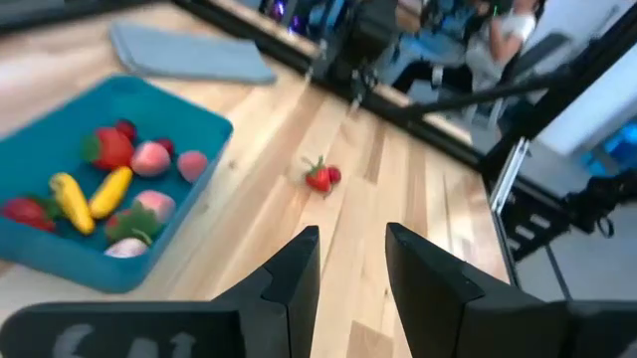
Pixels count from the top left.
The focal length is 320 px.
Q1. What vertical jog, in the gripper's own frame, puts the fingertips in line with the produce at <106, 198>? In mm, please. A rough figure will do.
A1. down by 53 millimetres

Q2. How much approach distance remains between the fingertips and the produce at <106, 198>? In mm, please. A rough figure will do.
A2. approximately 158 millimetres

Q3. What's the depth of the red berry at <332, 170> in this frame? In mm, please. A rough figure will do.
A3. approximately 440 millimetres

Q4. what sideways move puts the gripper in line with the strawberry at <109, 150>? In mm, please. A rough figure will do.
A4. left by 207 millimetres

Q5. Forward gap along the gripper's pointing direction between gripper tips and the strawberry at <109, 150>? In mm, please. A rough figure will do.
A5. approximately 190 millimetres

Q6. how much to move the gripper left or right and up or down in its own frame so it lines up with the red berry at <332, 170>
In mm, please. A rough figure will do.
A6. right by 4 millimetres / down by 80 millimetres

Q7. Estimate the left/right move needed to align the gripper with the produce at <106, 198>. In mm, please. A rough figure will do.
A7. left by 197 millimetres

